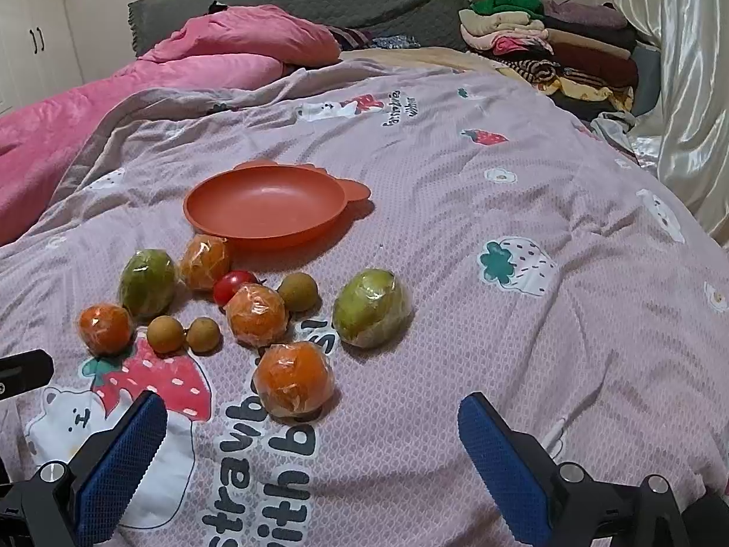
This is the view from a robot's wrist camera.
Operator: Which one is more in the foreground, the greenish fruit at column 373, row 304 or the orange plate at column 262, row 204?
Robot: Of the greenish fruit at column 373, row 304 and the orange plate at column 262, row 204, nearest the camera position is the greenish fruit.
Operator: Distance between the orange plate at column 262, row 204 and the lilac quilt at column 569, row 292 please
Round it.
Robot: The straight-line distance between the orange plate at column 262, row 204 and the lilac quilt at column 569, row 292 is 28 cm.
Operator: Give me the width of the greenish fruit at column 373, row 304, please. Round it.
Robot: Side to side, the width of the greenish fruit at column 373, row 304 is about 5 cm.
Operator: What's the as-the-crow-flies distance from the red tomato at column 233, row 281 to the greenish fruit at column 373, row 304? Round it.
Robot: Measured in 3D, the distance from the red tomato at column 233, row 281 to the greenish fruit at column 373, row 304 is 10 cm.
